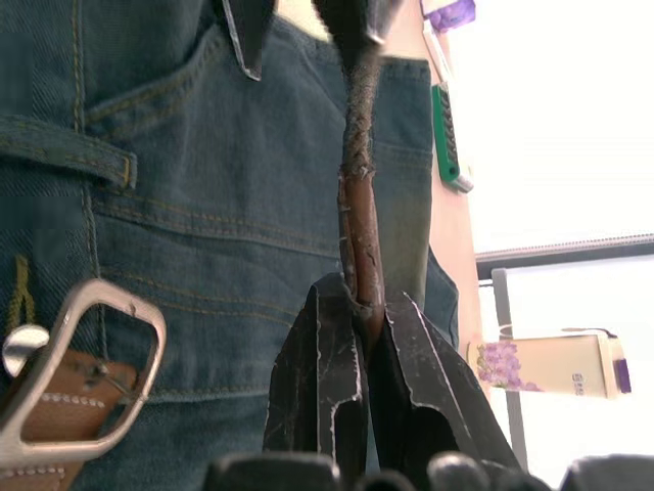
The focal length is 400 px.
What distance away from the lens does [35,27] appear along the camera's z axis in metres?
0.123

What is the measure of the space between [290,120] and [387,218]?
0.122 meters

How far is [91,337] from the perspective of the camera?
0.122 metres

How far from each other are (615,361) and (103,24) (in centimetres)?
54.5

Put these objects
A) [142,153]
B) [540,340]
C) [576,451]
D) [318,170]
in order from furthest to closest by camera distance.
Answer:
[576,451] > [540,340] > [318,170] > [142,153]

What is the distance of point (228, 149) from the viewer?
195 mm

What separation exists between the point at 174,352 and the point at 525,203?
834mm

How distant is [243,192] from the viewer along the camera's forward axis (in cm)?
20.3

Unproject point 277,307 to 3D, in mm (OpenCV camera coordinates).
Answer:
(-26, 32, 211)

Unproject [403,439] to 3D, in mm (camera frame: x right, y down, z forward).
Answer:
(12, 31, 63)

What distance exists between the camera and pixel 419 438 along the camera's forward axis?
2.44 inches

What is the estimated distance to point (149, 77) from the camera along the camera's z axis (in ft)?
0.508

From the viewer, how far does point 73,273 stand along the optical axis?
0.122m

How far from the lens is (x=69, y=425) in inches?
4.12

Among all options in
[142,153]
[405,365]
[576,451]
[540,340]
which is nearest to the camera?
[405,365]

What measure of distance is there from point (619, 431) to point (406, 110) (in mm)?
722

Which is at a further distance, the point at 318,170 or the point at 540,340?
the point at 540,340

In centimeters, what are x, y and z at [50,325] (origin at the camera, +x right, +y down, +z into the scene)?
(-7.9, 2.3, 11.4)

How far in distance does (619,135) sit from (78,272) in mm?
933

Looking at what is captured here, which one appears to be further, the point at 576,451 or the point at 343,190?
the point at 576,451

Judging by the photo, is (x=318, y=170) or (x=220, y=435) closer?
(x=220, y=435)

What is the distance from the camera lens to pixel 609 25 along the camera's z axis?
782 millimetres

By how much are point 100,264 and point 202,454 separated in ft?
0.274
